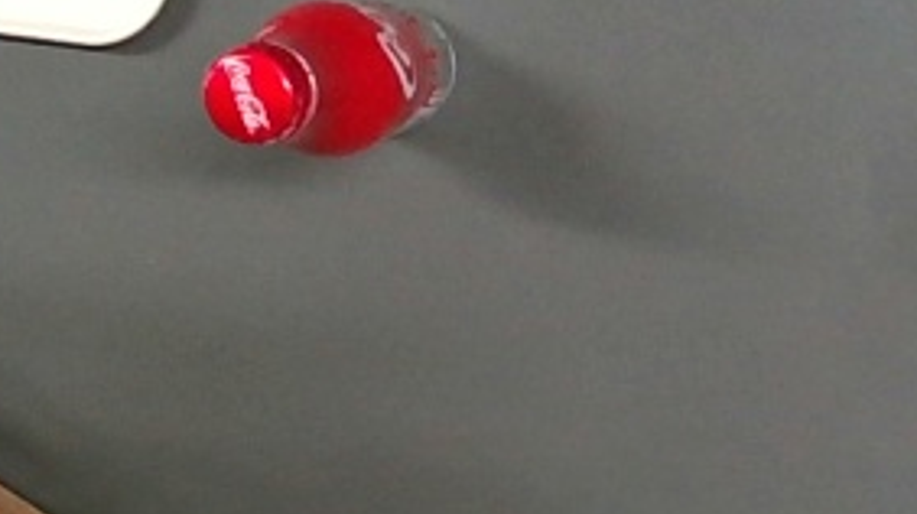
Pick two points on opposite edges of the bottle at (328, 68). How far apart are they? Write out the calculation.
Actual span ≈ 4.9 cm
Edges: (328, 1), (328, 154)
Span in pixels = 154 - 1 = 153 px
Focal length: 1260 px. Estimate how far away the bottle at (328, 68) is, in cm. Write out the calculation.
Distance = focal length × actual span / span in pixels = 1260 × 4.9 / 153 = 40.4 cm
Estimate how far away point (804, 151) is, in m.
0.52
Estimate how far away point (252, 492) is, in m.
0.57
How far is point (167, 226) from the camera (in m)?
0.54
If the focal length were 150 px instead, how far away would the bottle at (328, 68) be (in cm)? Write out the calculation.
Distance = focal length × actual span / span in pixels = 150 × 4.9 / 153 = 4.8 cm
